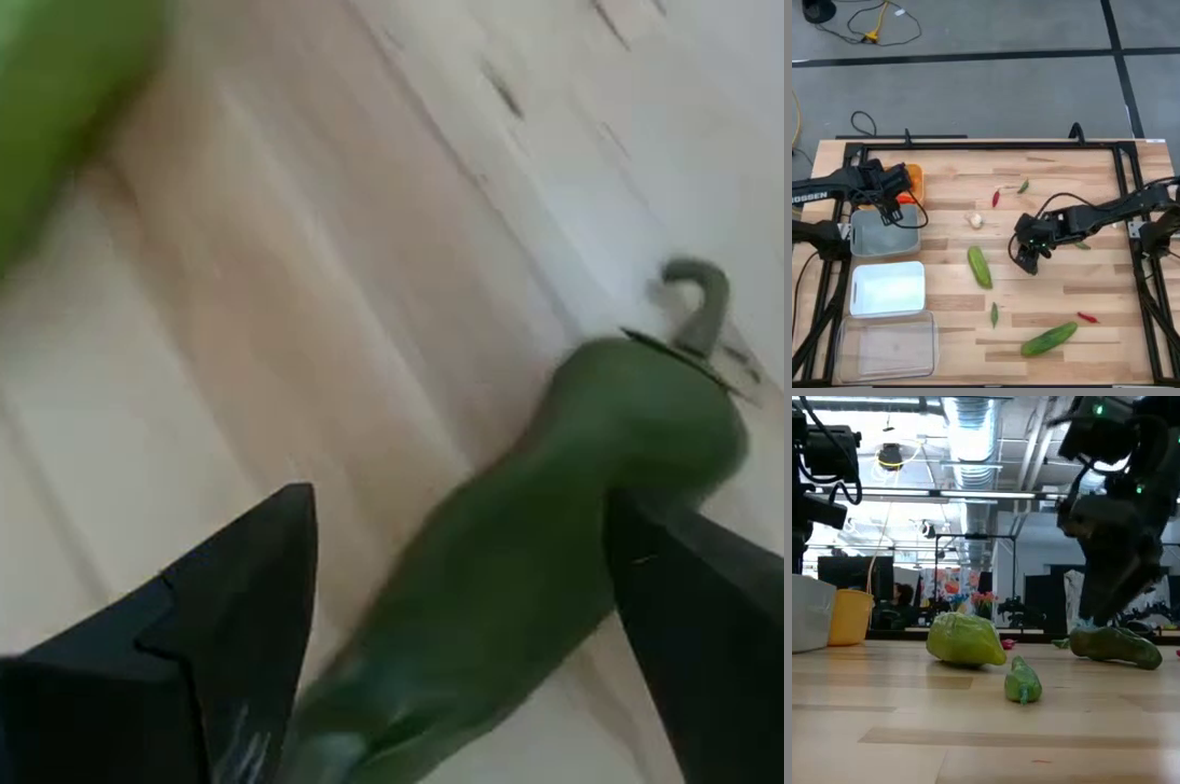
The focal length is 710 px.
### The dark green pepper located at [529, 554] is the target. How far do I shift sideways and vertically to align?
right by 0.013 m, down by 0.014 m

### What forward distance along the approach axis separates the fingertips from the dark green pepper located at [529, 554]?
0.011 m

